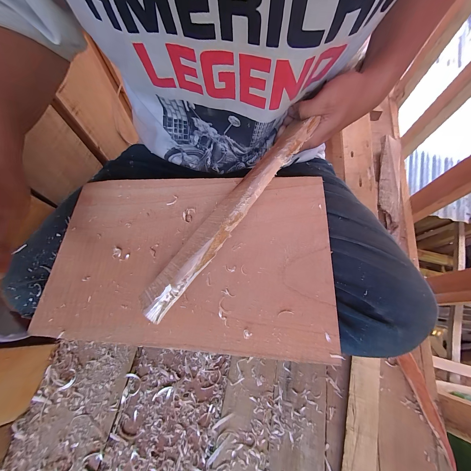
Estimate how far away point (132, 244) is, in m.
0.246
